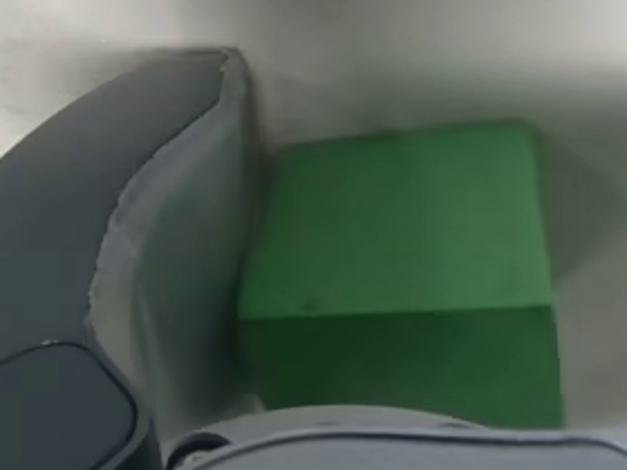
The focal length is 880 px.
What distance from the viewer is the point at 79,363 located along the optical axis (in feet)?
0.240

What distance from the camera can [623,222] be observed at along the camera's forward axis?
14.7cm

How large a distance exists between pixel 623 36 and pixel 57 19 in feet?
0.279

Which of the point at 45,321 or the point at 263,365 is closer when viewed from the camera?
the point at 45,321

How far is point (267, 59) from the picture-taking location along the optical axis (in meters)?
0.134

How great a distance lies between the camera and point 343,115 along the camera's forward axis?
0.139m

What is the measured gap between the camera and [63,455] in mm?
67

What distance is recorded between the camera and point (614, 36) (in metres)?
0.126

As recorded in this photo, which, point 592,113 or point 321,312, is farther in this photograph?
point 592,113

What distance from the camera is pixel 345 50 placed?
0.132m

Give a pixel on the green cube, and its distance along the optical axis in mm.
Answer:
[399, 256], 118 mm

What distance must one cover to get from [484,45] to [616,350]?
6.8 centimetres

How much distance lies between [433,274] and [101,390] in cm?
5.4

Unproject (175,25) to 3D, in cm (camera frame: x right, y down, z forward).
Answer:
(-2.1, -3.2, 13.2)

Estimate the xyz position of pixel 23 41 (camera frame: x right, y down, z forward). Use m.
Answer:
(-0.047, -0.032, 0.137)

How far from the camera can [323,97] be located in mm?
138
